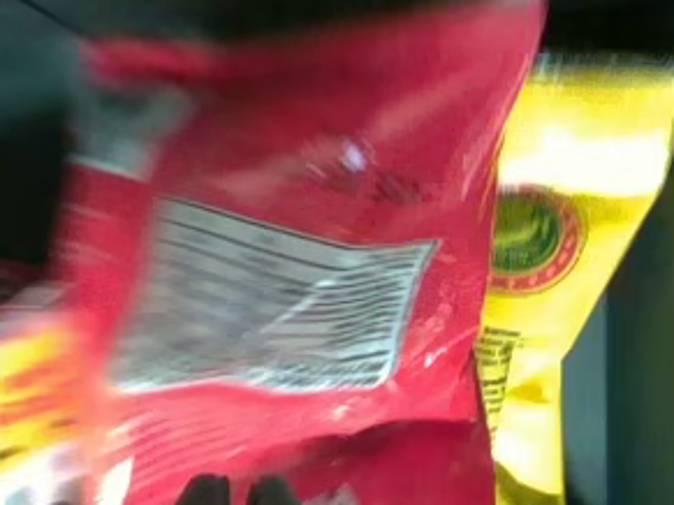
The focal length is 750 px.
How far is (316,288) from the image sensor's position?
12.6 centimetres

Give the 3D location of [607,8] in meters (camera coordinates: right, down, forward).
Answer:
(0.061, -0.056, 0.181)

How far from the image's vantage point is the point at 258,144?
12.4cm

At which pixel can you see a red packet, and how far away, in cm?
(295,272), 12.5 cm

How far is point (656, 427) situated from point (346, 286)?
0.10 meters

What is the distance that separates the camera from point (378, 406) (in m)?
0.13

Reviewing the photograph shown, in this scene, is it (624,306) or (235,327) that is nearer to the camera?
(235,327)

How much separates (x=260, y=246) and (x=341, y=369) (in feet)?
0.08

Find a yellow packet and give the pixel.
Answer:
[575,295]

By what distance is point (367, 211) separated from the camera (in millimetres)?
127

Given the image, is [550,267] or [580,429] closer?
[550,267]

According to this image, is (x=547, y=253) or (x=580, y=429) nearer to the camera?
(x=547, y=253)

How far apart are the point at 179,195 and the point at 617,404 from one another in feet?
0.43

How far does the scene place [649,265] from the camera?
0.19 meters

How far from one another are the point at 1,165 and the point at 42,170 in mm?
10

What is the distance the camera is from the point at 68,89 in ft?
0.56

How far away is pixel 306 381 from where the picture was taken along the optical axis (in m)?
0.13

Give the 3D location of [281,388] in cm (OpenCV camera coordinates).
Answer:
(-1.0, 2.3, 12.7)

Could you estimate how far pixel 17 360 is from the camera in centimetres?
12.1
